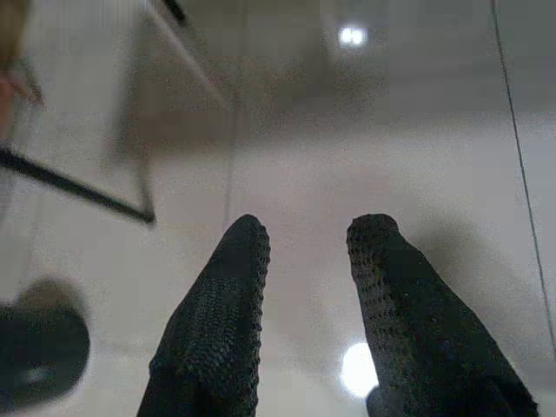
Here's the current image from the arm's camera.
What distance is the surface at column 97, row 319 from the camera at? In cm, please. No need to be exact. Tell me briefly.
Close to 79 cm.
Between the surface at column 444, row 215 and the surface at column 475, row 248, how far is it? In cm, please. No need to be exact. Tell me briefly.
Around 7 cm.
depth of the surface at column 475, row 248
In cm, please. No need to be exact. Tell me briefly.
Around 58 cm.
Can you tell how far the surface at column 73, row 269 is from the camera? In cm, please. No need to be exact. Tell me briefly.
Estimated at 85 cm.
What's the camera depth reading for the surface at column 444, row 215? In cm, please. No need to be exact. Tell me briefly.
61 cm from the camera.
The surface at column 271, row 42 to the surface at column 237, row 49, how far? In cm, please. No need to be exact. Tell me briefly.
9 cm
